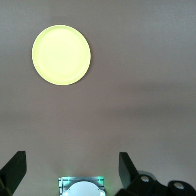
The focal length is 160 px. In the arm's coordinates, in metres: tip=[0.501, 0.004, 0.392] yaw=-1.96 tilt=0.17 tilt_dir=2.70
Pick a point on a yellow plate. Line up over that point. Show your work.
Yellow plate: pixel (61, 55)
Where the gripper would land: (81, 83)
Gap right in the picture ≈ -0.061 m
Gap up in the picture ≈ 0.095 m
Picture right, in the arm's axes = (cos(yaw), sin(yaw)) = (cos(-1.96), sin(-1.96)) = (-0.379, -0.925)
Picture up, in the arm's axes = (-sin(yaw), cos(yaw)) = (0.925, -0.379)
Move = gap right * picture right + gap up * picture up = -0.061 * (-0.379, -0.925) + 0.095 * (0.925, -0.379) = (0.111, 0.020) m
Target = tip + move = (0.501, 0.004) + (0.111, 0.020) = (0.612, 0.024) m
Distance to move = sqrt(0.111^2 + 0.020^2) = 0.113 m
Lined up before the move (within 0.02 m)? 0.113 >= 0.02, so no
